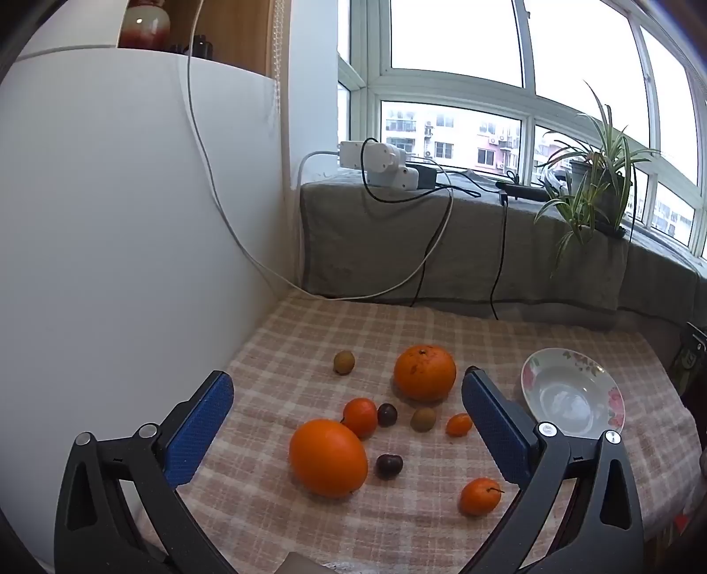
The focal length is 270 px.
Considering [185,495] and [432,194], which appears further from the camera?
[432,194]

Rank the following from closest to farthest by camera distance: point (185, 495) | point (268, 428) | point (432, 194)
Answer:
point (185, 495) → point (268, 428) → point (432, 194)

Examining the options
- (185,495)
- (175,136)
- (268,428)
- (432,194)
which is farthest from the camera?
(432,194)

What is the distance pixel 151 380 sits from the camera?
21.1cm

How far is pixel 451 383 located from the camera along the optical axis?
11.14 inches

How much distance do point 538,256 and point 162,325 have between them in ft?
1.808

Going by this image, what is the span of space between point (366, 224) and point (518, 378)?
337 millimetres

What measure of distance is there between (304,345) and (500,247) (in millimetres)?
353

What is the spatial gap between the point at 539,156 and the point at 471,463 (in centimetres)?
122.5

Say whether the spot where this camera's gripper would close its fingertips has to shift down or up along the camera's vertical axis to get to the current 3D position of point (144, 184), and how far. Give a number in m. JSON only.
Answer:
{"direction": "up", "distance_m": 0.134}

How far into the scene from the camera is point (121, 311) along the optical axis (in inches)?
6.91

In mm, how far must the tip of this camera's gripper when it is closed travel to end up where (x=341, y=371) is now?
213

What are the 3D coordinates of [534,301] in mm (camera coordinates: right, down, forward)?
(349, 15, 425)

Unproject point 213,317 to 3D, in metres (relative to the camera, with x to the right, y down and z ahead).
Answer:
(-0.169, 0.030, 0.309)

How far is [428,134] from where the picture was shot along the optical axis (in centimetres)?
100.3

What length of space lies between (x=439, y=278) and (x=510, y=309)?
6.23 inches

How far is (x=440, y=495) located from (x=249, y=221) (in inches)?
16.02

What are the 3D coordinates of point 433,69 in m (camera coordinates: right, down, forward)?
(0.359, -0.948, 0.812)

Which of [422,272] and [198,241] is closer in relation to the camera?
[198,241]

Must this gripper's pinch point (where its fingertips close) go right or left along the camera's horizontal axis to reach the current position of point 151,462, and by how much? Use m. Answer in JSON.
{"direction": "left", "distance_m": 0.052}

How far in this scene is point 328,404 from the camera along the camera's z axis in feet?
0.964

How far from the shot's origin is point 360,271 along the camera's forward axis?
0.489 m

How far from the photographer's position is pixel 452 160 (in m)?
1.041

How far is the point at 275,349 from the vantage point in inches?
14.71

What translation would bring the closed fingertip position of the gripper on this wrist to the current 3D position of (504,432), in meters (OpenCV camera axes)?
(0.049, 0.009, -0.064)

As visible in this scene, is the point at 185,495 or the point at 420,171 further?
the point at 420,171

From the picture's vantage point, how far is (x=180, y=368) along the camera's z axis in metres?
0.253
